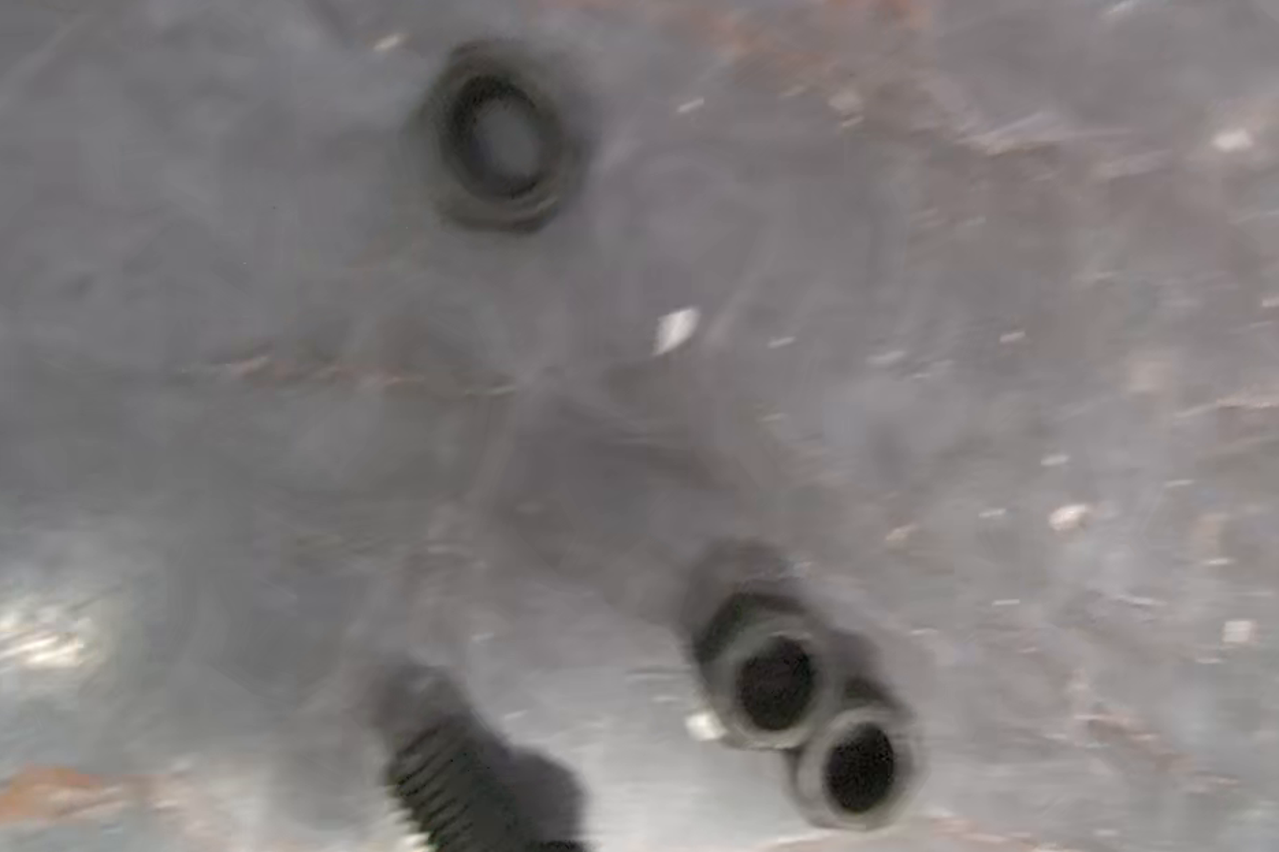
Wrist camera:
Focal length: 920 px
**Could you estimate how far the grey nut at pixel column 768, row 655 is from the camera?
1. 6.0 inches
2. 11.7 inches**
1

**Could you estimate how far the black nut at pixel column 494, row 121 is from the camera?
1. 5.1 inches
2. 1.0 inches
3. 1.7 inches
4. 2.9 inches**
1

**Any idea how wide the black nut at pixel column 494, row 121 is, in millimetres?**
19 millimetres

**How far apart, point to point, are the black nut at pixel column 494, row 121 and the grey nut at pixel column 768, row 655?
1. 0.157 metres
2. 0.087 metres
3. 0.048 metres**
2

